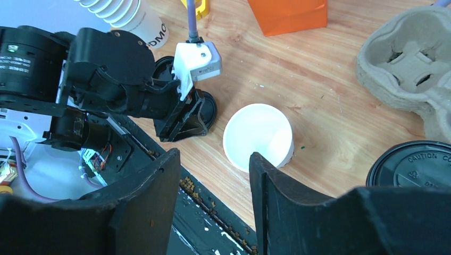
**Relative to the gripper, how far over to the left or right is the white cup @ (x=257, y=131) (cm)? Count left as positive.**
-5.1

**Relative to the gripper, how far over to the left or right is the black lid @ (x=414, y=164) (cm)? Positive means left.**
-17.8

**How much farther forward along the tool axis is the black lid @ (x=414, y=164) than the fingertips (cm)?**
2.3

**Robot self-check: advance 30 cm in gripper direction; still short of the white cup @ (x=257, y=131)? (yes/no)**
No.

